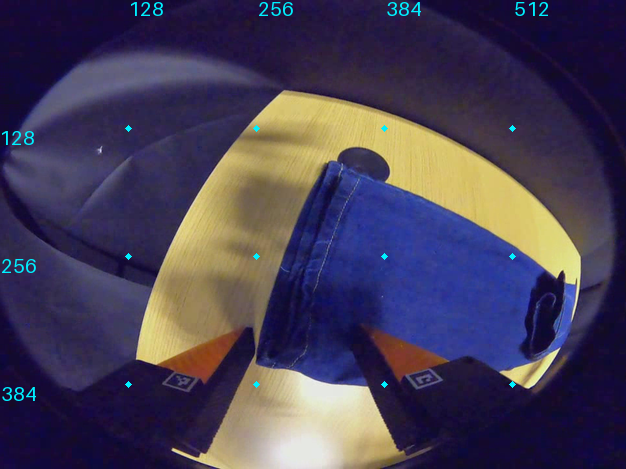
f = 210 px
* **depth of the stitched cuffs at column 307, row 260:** 6.7 in.
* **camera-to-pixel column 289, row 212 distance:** 7.4 in.
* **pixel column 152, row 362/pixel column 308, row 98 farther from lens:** Pixel column 308, row 98.
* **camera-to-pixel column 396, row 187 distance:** 7.7 in.
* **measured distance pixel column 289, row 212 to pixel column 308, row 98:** 7.9 in.
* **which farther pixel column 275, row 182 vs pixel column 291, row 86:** Pixel column 291, row 86.
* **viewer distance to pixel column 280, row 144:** 8.2 in.
